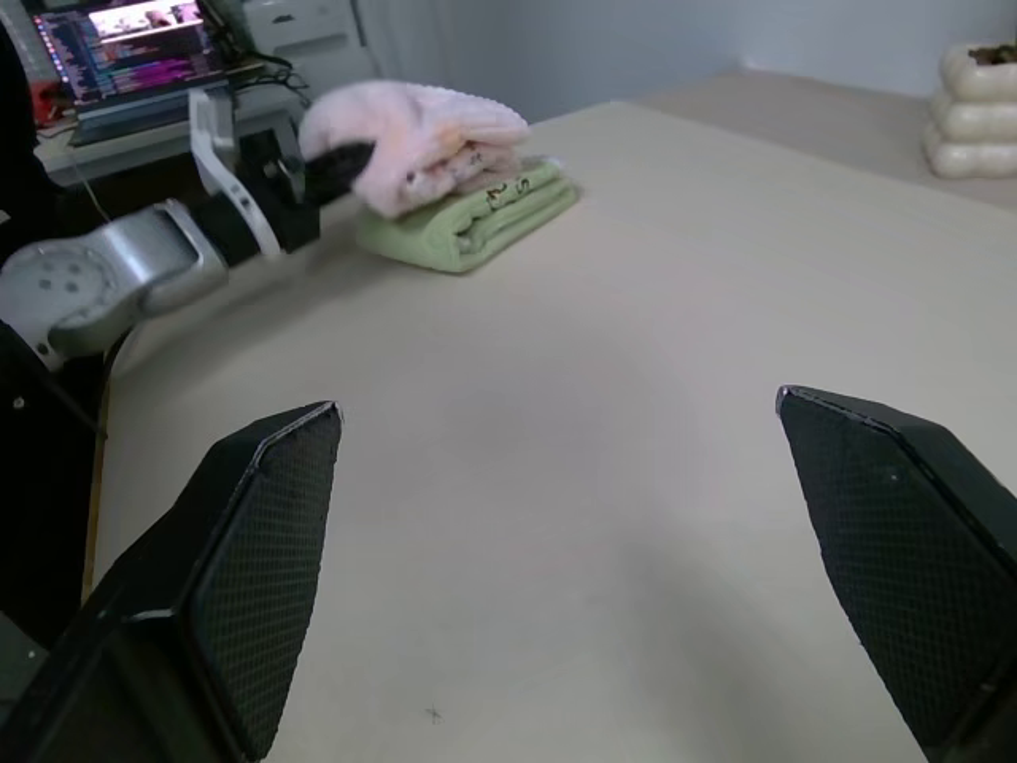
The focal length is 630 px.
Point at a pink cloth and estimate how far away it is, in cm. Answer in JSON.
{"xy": [442, 142], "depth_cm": 44.2}
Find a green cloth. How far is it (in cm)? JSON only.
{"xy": [450, 237], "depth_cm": 45.4}
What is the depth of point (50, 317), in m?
0.351
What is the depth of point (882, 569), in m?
0.075
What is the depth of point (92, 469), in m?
0.353
